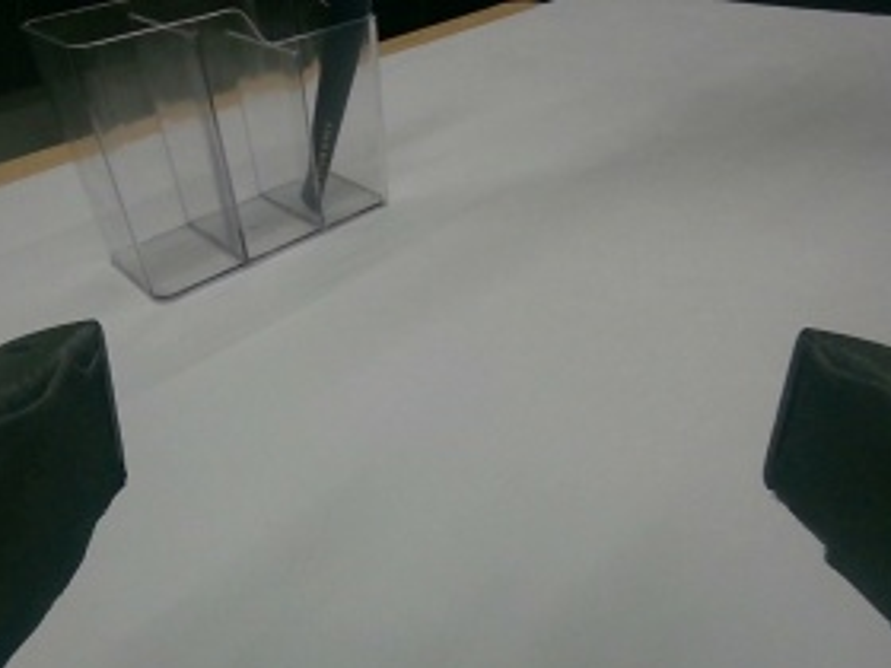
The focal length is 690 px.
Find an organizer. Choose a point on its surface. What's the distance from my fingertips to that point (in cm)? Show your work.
Where the fingertips would meet: pixel (456, 394), depth ≈ 11.2 cm
Organizer: pixel (217, 97), depth ≈ 26.2 cm
Forward = object depth − fingertip depth = 26.2 − 11.2 = 15.0 cm
Right of the fingertips ≈ -7.7 cm
Down from the fingertips ≈ -11.1 cm
Total distance = √(forward² + right² + down²) = √(15.0² + (-7.7)² + (-11.1)²) = 20.2 cm
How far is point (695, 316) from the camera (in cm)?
26.0
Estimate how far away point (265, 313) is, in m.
0.282
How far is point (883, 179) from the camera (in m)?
0.337
